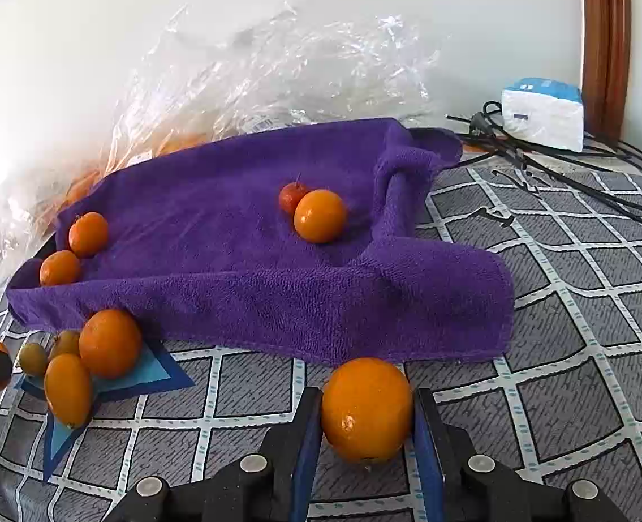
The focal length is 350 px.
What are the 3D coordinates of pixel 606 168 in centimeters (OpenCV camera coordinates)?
(26.7, -10.2, 24.6)

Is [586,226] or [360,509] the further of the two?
[586,226]

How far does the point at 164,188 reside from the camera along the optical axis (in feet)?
1.113

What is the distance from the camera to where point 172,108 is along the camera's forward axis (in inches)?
15.66

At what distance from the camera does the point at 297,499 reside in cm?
6.4

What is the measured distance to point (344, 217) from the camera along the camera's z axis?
0.651 ft

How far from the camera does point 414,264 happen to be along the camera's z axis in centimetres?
13.0

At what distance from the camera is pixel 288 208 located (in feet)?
0.770

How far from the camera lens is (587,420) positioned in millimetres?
91

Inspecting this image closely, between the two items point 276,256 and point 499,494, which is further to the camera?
point 276,256

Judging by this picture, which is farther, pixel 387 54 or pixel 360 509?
pixel 387 54

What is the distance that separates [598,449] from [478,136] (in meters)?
0.319

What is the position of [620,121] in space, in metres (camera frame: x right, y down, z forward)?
(0.423, -0.231, 0.343)

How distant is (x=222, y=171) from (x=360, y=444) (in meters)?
0.296

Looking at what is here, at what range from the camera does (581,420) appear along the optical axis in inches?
3.62

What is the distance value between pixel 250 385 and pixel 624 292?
7.77 inches

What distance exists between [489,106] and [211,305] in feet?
1.449

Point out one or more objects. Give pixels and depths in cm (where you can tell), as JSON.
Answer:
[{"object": "tiny red fruit", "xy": [291, 197]}, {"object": "small tangerine", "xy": [319, 215], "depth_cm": 19.5}]
